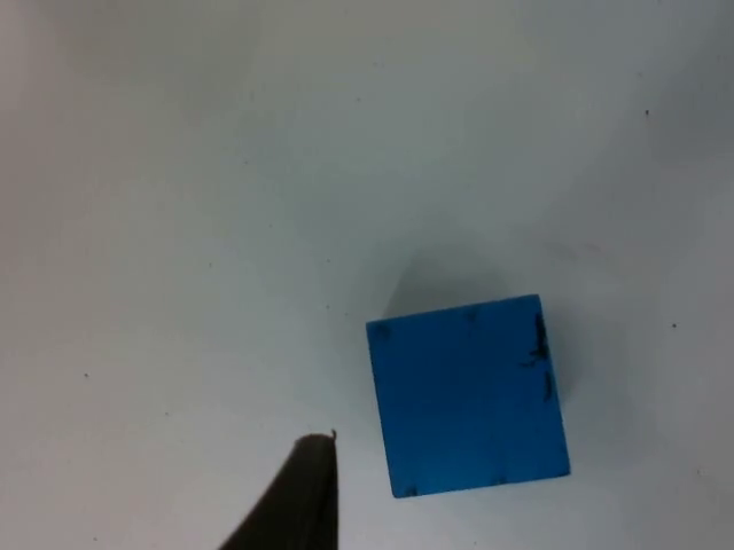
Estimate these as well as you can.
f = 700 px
### How far is the point at (208, 351) from me, looking through this camera? Answer in a sentence.
I'd say 25.0 centimeters.

### distance from camera to the point at (427, 138)? Tell me briefly.
Roughly 24.7 centimeters from the viewpoint.

### At what distance from the camera does the blue cube seen at (469, 395) appear? Tell me briefly.
Maybe 19.2 centimeters.

### i need the depth for the point at (224, 409)
Answer in a sentence.
It's about 24.9 centimeters away.

### How far off is the point at (358, 296) from whoever took this picture? Tell me briefly.
24.6 centimeters.

